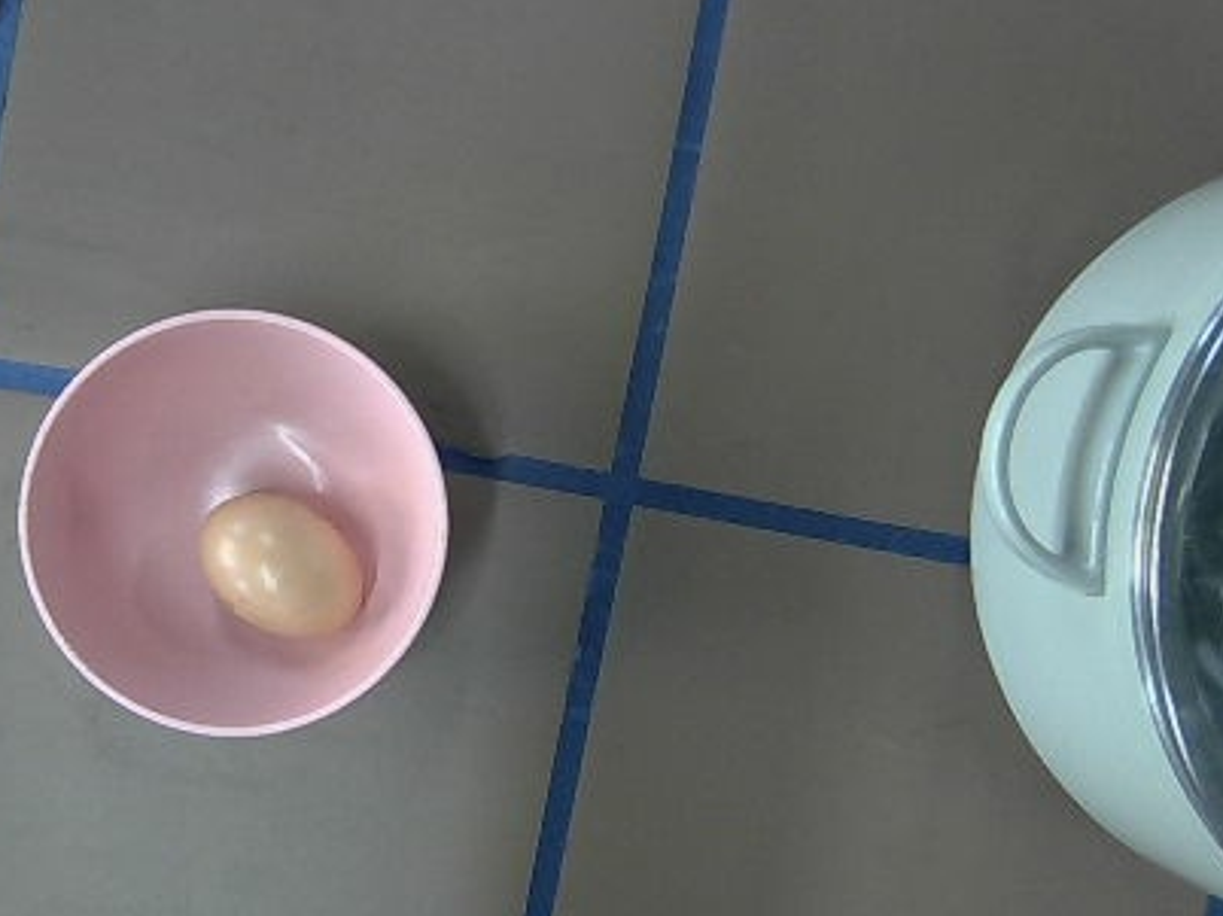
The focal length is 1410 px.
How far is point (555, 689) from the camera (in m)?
0.501
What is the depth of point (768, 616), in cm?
49.9
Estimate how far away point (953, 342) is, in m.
0.493
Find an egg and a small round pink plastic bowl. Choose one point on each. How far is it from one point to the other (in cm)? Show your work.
Egg: at (281, 564), depth ≈ 46.1 cm
Small round pink plastic bowl: at (214, 406), depth ≈ 48.1 cm
Difference across the image ≈ 5.9 cm
Depth difference = 48.1 - 46.1 = 2.0 cm
Straight-line distance = √(difference across the image² + depth difference²) = √(5.9² + 2.0²) = 6.2 cm
